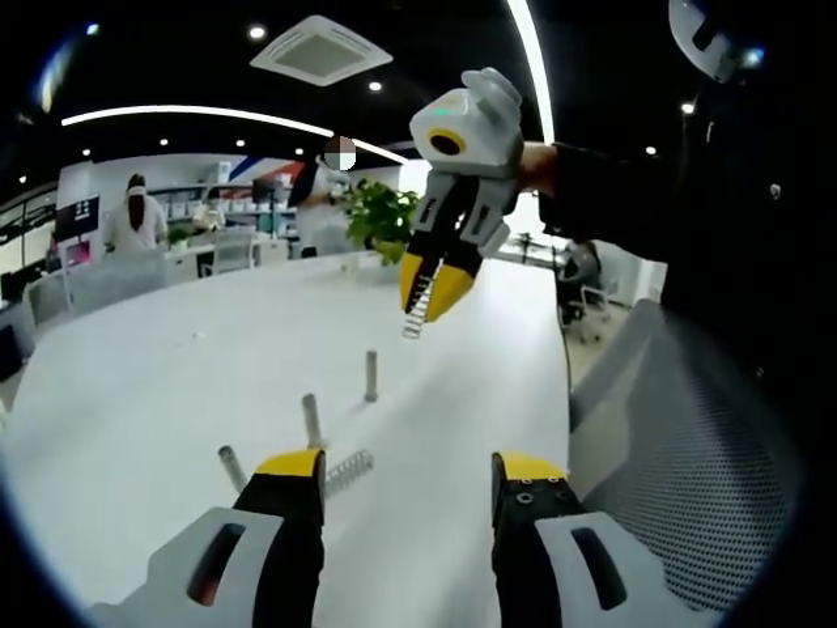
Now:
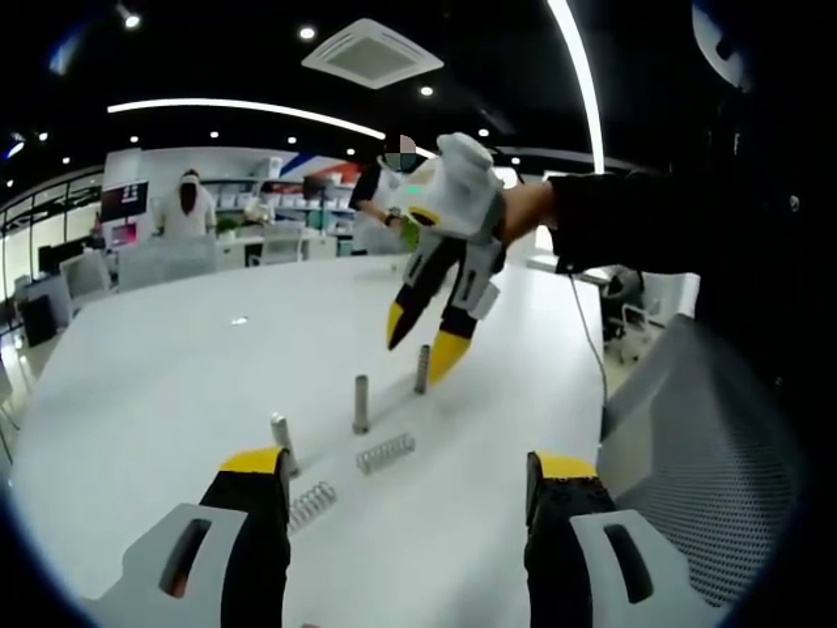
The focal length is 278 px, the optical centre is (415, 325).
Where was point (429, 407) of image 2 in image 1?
[384, 416]
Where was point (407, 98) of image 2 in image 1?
[355, 94]
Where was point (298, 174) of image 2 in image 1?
[247, 178]
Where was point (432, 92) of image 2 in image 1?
[380, 87]
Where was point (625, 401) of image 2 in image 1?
[593, 388]
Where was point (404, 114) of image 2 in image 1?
[352, 110]
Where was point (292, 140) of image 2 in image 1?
[240, 143]
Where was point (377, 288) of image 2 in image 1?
[329, 290]
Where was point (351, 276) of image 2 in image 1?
[303, 279]
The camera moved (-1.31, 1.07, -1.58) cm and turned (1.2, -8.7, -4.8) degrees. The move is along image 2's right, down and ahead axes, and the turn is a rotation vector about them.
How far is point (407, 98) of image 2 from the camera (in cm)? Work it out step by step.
Same point in image 1: (355, 94)
Lens distortion: too large to triangulate
Depth ~ 291.2 cm
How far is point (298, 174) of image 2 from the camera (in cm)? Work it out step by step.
Same point in image 1: (247, 178)
Lens distortion: too large to triangulate
Depth ~ 409.9 cm
